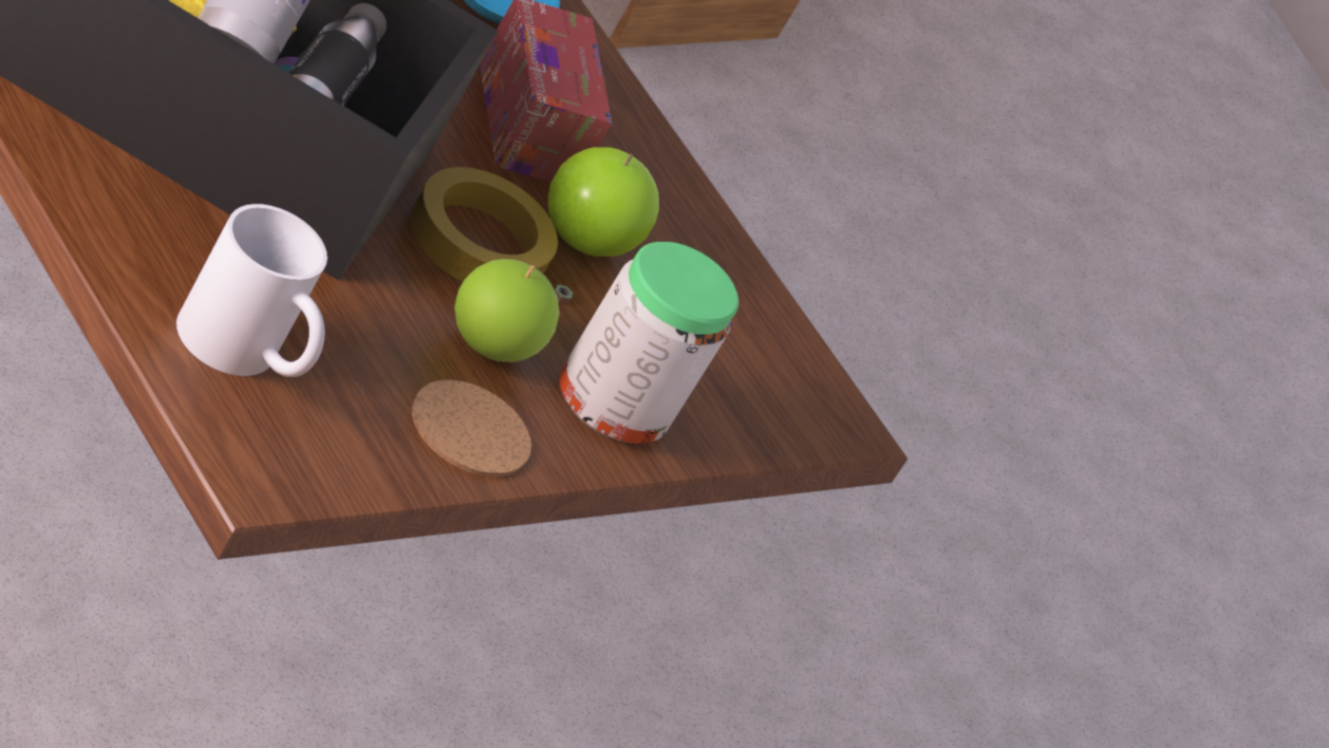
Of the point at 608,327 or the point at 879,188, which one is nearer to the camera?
the point at 608,327

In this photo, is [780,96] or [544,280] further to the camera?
[780,96]

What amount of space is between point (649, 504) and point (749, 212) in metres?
1.876

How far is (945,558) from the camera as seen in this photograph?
182.32 inches

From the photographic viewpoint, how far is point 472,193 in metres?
3.197

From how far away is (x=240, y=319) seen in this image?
291.5cm

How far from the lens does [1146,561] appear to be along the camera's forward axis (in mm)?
4793

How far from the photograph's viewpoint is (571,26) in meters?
3.312

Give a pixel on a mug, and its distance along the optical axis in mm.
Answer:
(255, 294), 2902 mm

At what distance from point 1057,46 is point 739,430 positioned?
244.5cm

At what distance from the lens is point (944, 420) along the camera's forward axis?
481.3cm

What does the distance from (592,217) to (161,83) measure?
0.345 m

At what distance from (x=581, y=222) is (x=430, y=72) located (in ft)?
0.509

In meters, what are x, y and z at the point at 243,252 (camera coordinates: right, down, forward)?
(-0.279, -0.080, 2.893)

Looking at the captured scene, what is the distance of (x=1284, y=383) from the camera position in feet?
17.009

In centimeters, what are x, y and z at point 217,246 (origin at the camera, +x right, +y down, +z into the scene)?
(-29.8, -8.5, 291.6)

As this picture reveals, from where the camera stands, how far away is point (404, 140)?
3.018 m

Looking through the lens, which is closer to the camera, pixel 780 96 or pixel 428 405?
pixel 428 405

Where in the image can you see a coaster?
[471,428]
